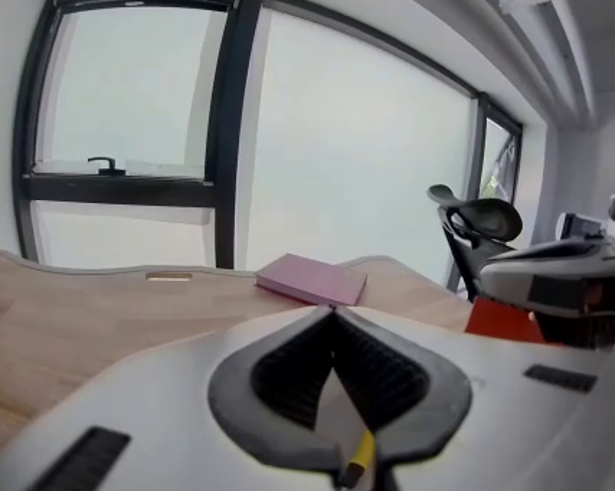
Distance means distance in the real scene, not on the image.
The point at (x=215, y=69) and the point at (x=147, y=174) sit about 48 centimetres from each other.
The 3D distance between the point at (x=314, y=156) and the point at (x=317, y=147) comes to 4 centimetres.
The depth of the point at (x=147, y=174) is 73 centimetres.
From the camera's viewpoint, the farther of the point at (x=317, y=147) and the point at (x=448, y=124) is the point at (x=448, y=124).
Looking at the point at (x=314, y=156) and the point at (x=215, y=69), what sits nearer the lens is the point at (x=215, y=69).
